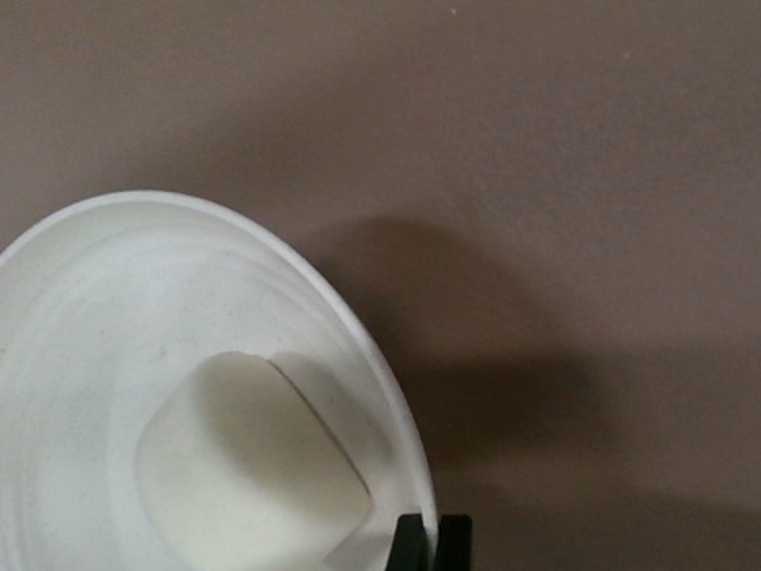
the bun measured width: 62 mm
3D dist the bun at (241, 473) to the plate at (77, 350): 72 mm
